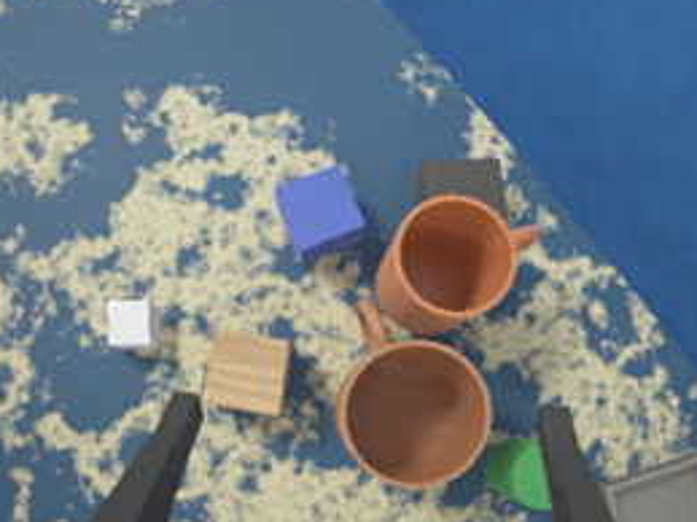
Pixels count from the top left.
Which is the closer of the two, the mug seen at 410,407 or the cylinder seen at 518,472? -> The cylinder
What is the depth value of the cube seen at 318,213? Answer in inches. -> 17.0 inches
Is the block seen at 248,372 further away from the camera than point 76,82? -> Nope
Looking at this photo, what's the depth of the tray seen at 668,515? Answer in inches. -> 17.3 inches
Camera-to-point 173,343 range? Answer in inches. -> 17.9 inches
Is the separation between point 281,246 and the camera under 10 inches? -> Nope
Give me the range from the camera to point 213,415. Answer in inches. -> 17.5 inches
